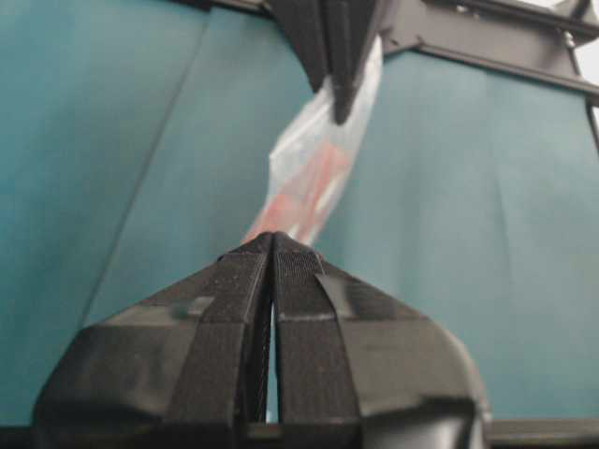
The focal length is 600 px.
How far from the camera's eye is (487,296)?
0.509 m

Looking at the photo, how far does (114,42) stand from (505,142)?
0.452m

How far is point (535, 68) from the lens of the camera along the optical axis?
777 mm

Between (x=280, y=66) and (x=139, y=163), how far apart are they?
0.227 meters

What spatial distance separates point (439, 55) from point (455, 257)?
338mm

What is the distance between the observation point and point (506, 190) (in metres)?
0.609

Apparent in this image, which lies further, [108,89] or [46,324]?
[108,89]

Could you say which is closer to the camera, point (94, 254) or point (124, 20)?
point (94, 254)

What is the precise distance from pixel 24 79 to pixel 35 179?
5.71 inches

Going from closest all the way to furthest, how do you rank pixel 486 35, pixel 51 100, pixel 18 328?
1. pixel 18 328
2. pixel 51 100
3. pixel 486 35

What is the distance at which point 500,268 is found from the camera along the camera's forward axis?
533mm

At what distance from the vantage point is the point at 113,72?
63.0 cm

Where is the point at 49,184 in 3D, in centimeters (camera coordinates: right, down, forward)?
(-20.5, -3.1, 50.9)

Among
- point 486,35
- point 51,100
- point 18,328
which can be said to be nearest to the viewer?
point 18,328

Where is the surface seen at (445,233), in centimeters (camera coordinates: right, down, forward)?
(14.5, 1.2, 55.0)

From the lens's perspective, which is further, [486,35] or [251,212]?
[486,35]

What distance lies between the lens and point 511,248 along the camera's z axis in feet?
1.817

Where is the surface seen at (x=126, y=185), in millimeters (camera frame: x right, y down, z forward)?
(-143, -31, 524)

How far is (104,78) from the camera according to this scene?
0.621m

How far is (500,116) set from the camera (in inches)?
27.51

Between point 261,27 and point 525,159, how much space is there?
0.351 meters

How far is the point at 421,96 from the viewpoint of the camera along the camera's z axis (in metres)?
0.696

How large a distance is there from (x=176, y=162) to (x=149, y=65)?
0.521 ft
